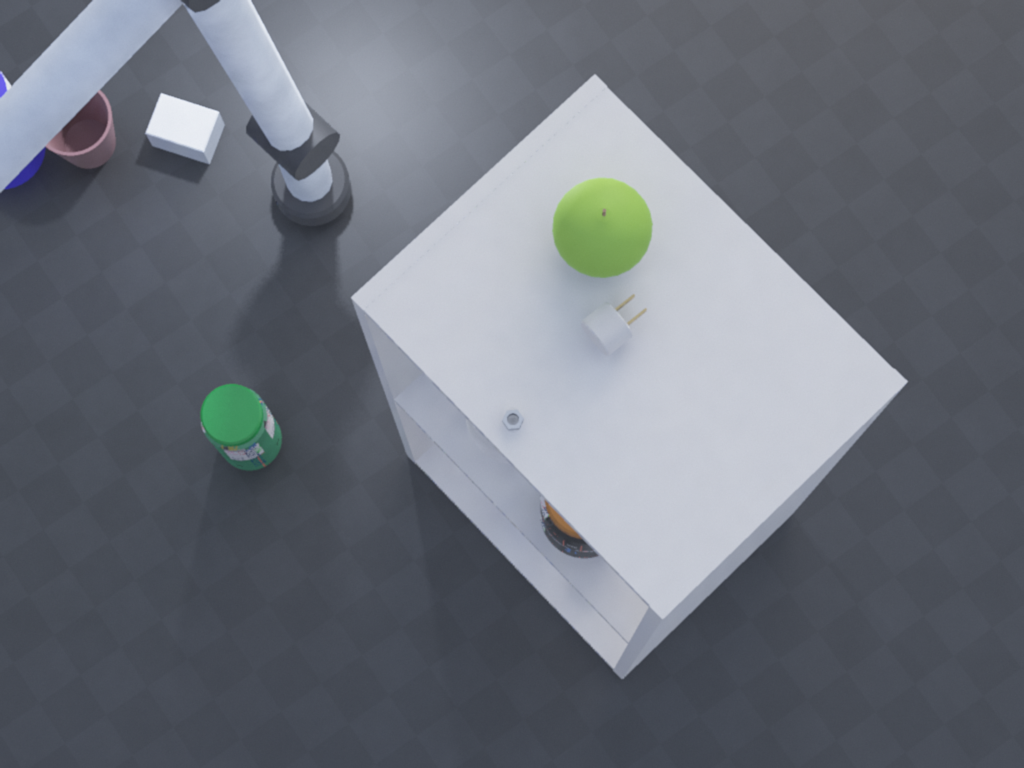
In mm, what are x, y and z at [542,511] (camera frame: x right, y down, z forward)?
(24, 99, 1612)

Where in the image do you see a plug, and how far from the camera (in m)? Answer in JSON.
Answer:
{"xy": [609, 327], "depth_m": 1.391}

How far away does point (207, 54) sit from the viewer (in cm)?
214.0

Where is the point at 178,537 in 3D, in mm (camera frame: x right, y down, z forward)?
(-329, 151, 2038)

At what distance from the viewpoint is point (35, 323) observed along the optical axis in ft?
6.836

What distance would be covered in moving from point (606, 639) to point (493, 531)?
0.499ft

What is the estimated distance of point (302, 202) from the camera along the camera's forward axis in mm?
2070

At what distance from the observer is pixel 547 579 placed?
6.606 feet

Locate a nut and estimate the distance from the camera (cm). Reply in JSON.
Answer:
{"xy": [510, 413], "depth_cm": 139.8}

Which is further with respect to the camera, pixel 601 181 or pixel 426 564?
pixel 426 564

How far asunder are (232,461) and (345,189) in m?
0.298

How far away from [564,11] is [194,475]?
61.1 cm

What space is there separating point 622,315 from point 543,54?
0.777 meters

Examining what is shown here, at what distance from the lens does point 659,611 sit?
54.20 inches

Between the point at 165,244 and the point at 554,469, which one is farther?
the point at 165,244

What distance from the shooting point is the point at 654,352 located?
55.63 inches

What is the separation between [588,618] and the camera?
6.580ft

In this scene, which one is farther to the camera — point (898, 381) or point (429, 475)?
point (429, 475)

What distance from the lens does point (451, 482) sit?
2034 mm
